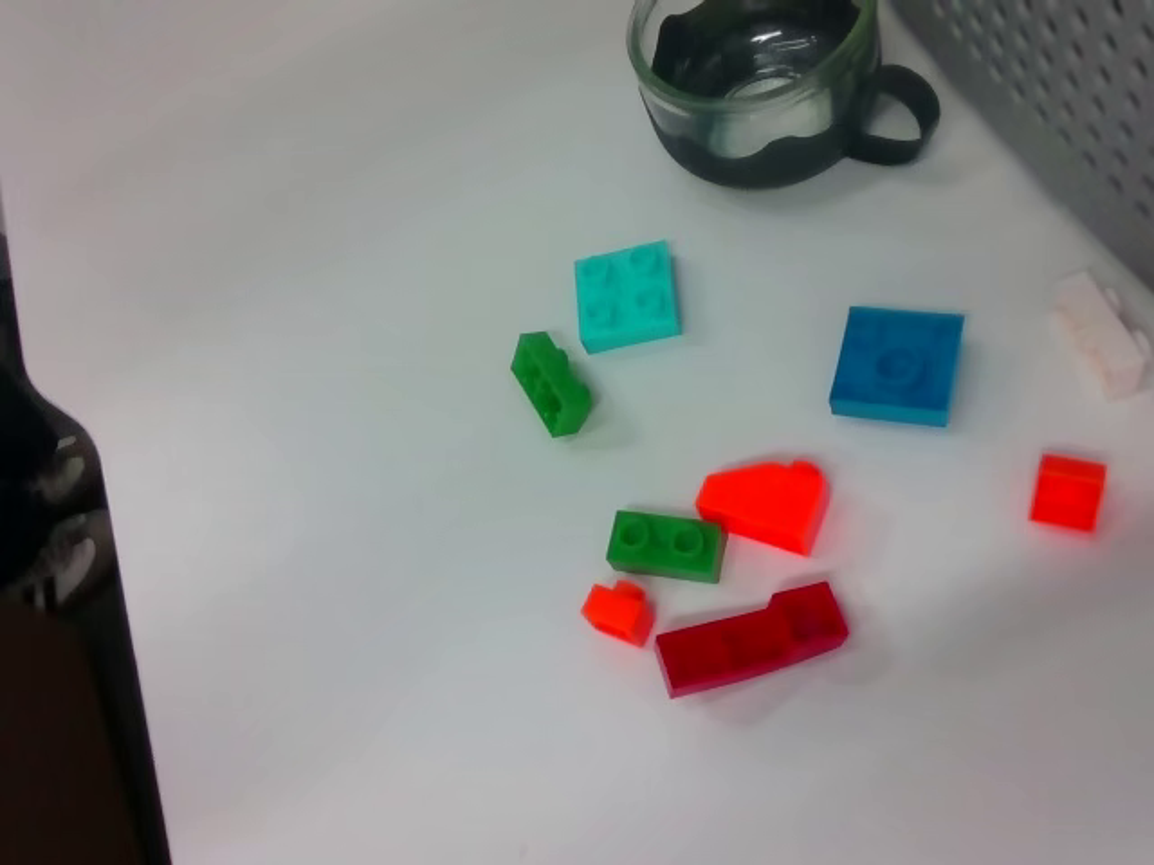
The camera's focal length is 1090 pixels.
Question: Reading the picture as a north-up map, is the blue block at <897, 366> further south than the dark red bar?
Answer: no

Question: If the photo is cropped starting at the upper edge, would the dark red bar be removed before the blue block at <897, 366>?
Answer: no

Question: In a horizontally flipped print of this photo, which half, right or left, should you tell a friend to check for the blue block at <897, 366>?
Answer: left

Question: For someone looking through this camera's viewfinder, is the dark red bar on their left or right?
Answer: right

